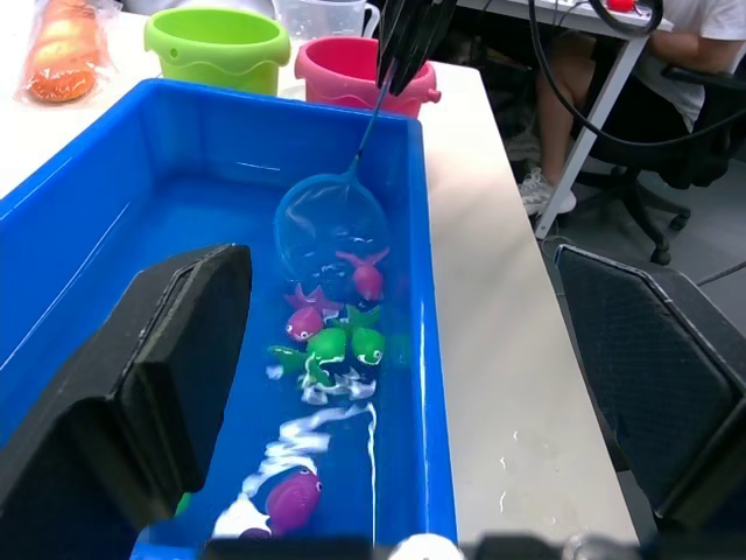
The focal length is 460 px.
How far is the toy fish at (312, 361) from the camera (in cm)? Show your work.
True span ≈ 3.1 cm
Opposite edges: (285, 371), (344, 351)
Span in the image = sqrt((344 - 285)^2 + (371 - 351)^2) = 62 px
Distance from the camera = focal length * true span / span in the image = 460 * 3.1 / 62 = 23.0 cm
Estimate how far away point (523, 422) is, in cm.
24.9
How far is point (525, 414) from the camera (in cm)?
25.3
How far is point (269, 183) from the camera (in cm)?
35.4
